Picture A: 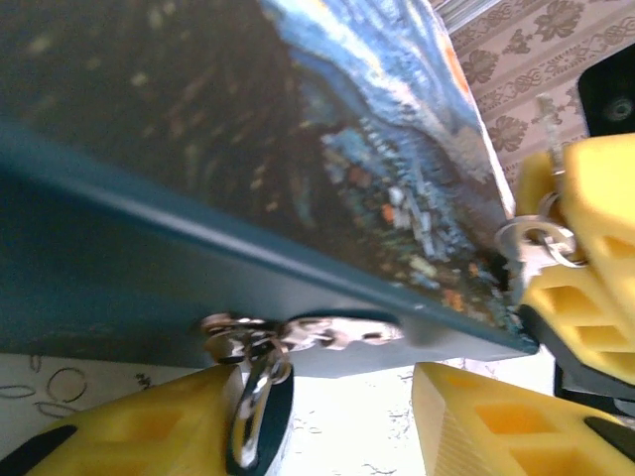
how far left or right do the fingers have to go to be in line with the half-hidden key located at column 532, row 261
Right by 1.7 inches.
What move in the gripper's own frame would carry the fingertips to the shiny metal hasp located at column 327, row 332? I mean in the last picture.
Left by 0.0 inches; up by 1.1 inches; back by 0.6 inches.
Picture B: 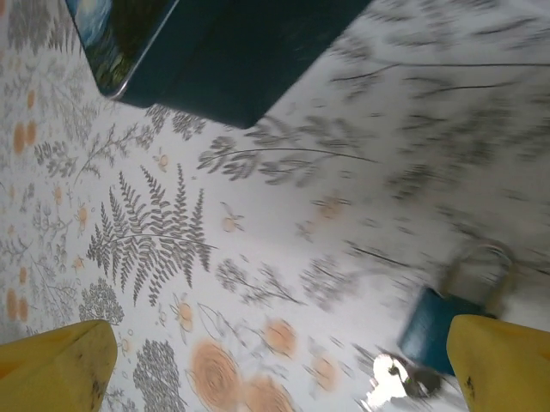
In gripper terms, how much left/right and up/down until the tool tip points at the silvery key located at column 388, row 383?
Right by 1.7 inches; down by 2.0 inches.
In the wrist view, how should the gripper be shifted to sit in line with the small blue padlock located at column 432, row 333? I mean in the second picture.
Right by 2.1 inches; down by 0.6 inches.
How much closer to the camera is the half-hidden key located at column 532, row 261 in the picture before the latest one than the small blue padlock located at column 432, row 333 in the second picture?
1.3 inches.
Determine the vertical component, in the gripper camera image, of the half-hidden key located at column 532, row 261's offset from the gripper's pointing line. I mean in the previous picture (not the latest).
Up by 1.3 inches.
